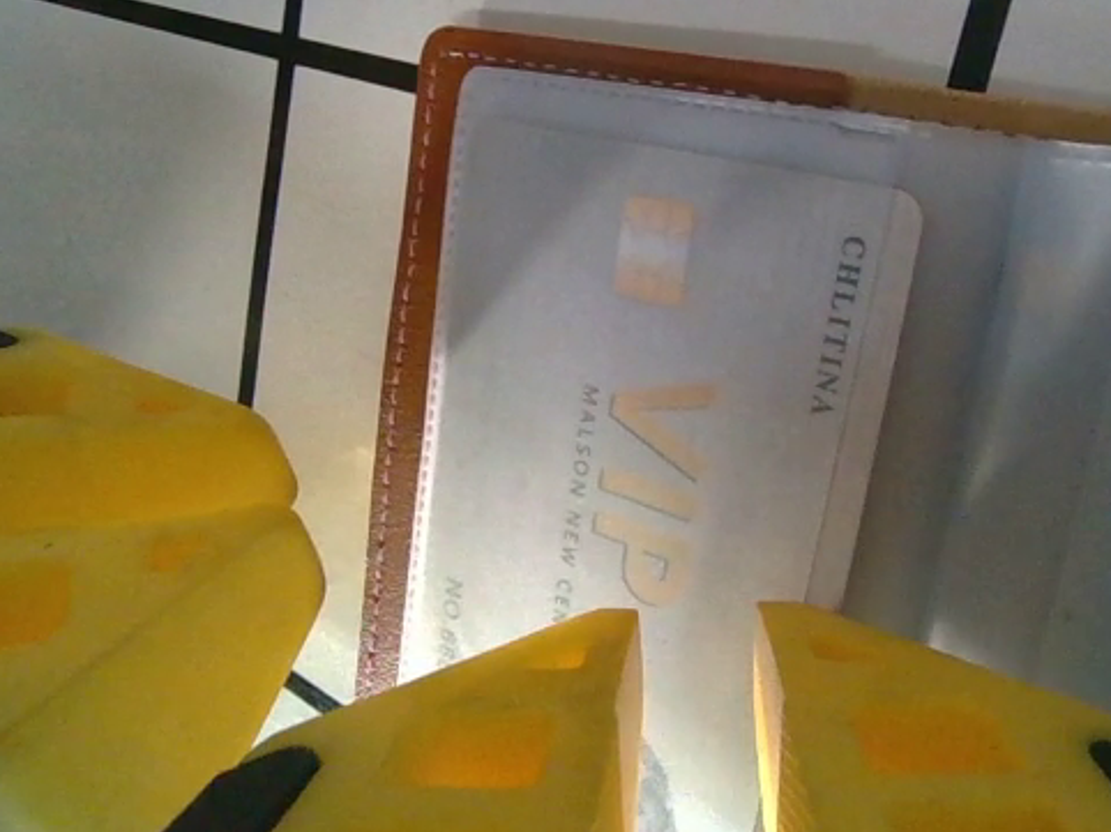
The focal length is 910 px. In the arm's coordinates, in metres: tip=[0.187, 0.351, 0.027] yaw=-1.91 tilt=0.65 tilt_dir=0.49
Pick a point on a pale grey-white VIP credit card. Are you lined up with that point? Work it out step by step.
Pale grey-white VIP credit card: at (667, 326)
Where the gripper would land if it went straight down: (729, 628)
Gap right in the image ≈ -0.007 m
Gap up in the image ≈ 0.034 m
Image right, in the arm's axes = (cos(yaw), sin(yaw)) = (cos(-1.91), sin(-1.91)) = (-0.333, -0.943)
Image up, in the arm's axes = (-sin(yaw), cos(yaw)) = (0.943, -0.333)
Move = gap right × image right + gap up × image up = -0.007 × (-0.333, -0.943) + 0.034 × (0.943, -0.333) = (0.034, -0.005) m
Target = tip + move = (0.187, 0.351) + (0.034, -0.005) = (0.221, 0.346) m
Distance to move = √(0.034² + (-0.005)²) = 0.034 m
Lined up (within 0.02 m)? 0.034 ≥ 0.02, so no
